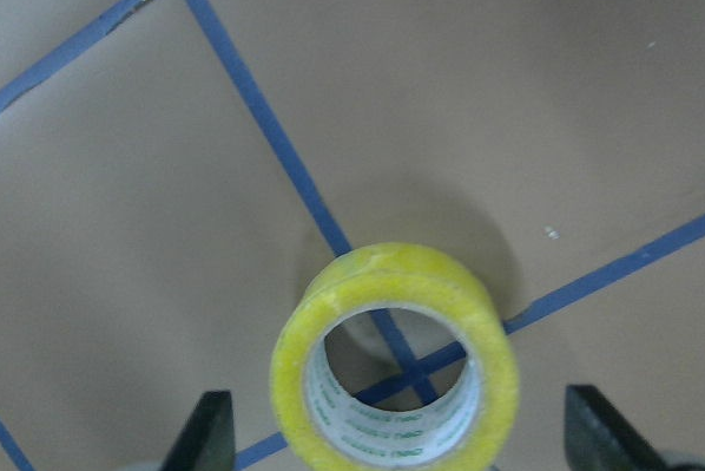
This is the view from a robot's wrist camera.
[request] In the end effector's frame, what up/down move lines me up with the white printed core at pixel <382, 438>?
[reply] Down 7 centimeters.
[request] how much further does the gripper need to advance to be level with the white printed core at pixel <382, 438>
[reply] Approx. 11 centimeters.
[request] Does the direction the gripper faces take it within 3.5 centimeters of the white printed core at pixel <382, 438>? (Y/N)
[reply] N.
